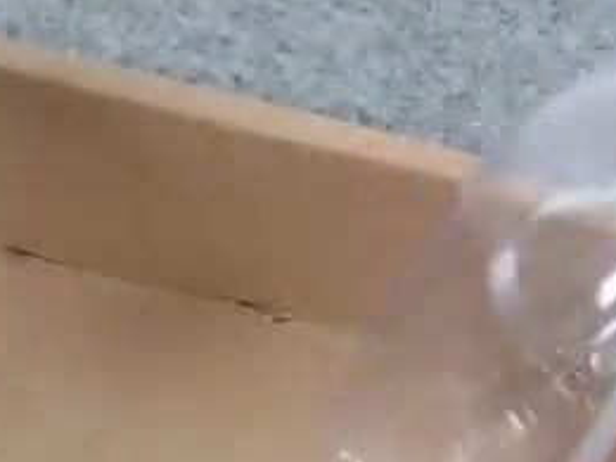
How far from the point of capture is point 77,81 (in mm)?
170

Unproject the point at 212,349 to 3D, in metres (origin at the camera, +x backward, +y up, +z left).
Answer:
(-0.212, -0.023, 0.019)

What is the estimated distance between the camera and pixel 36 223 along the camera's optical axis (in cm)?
20.6

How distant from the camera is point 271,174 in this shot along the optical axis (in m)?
0.18

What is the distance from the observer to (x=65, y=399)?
0.666 feet

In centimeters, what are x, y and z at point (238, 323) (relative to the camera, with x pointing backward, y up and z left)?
(-21.5, -1.9, 1.4)

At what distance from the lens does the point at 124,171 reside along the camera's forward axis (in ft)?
0.61

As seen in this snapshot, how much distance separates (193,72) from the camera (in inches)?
9.60

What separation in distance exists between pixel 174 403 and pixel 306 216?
0.155ft

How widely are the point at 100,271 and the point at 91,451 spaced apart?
0.04 metres

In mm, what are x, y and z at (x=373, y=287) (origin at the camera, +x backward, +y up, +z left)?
(-202, -11, -12)

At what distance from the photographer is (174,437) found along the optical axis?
0.20m

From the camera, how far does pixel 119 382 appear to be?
20.6cm

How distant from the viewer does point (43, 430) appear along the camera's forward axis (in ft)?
0.66

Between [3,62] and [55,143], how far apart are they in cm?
1.8

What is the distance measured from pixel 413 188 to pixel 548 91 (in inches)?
3.80
